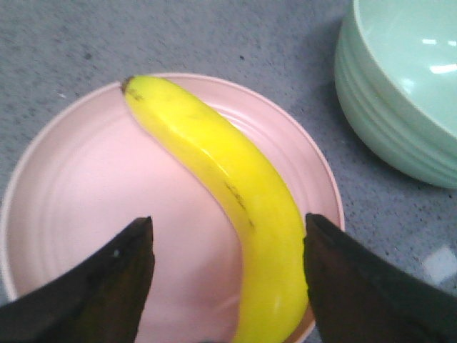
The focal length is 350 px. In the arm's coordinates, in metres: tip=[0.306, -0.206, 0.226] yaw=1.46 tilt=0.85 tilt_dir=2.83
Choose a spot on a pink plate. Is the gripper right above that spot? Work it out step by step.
Pink plate: pixel (93, 173)
Spot straight below the gripper: (182, 291)
Offset right in the picture ≈ -0.062 m
Offset up in the picture ≈ 0.069 m
Picture right, in the arm's axes = (cos(yaw), sin(yaw)) = (cos(1.46), sin(1.46)) = (0.111, 0.994)
Picture up, in the arm's axes = (-sin(yaw), cos(yaw)) = (-0.994, 0.111)
Move = offset right × picture right + offset up × picture up = -0.062 × (0.111, 0.994) + 0.069 × (-0.994, 0.111) = (-0.075, -0.054) m
New position = tip + move = (0.306, -0.206) + (-0.075, -0.054) = (0.231, -0.260) m
Length of the move = √((-0.075)² + (-0.054)²) = 0.092 m
Lined up (within 0.02 m)? 0.092 ≥ 0.02, so no
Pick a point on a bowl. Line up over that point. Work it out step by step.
Bowl: pixel (395, 56)
Spot straight below the gripper: (182, 291)
Offset right in the picture ≈ 0.176 m
Offset up in the picture ≈ 0.207 m
Picture right, in the arm's axes = (cos(yaw), sin(yaw)) = (cos(1.46), sin(1.46)) = (0.111, 0.994)
Picture up, in the arm's axes = (-sin(yaw), cos(yaw)) = (-0.994, 0.111)
Move = offset right × picture right + offset up × picture up = 0.176 × (0.111, 0.994) + 0.207 × (-0.994, 0.111) = (-0.186, 0.198) m
New position = tip + move = (0.306, -0.206) + (-0.186, 0.198) = (0.120, -0.008) m
Length of the move = √((-0.186)² + 0.198²) = 0.272 m
Lined up before the move (within 0.02 m)? 0.272 ≥ 0.02, so no
